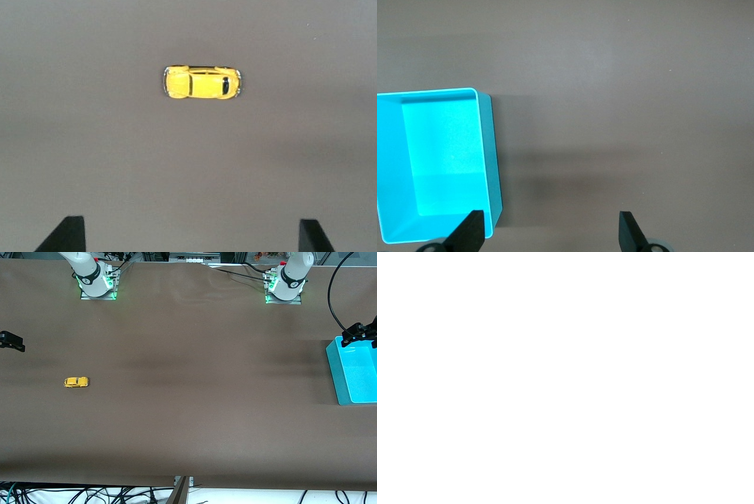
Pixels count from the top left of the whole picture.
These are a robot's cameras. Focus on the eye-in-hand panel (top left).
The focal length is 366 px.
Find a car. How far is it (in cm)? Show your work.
Pixel: (201, 83)
Edges: (164, 81), (240, 83)
Apparent span = sqrt((240 - 164)^2 + (83 - 81)^2) = 76 px
Physical span: about 11.0 cm
Distance = focal length * physical span / apparent span = 366 * 11.0 / 76 = 53.0 cm
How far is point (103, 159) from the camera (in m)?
0.578
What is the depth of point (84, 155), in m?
0.576
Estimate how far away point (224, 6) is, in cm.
52.6
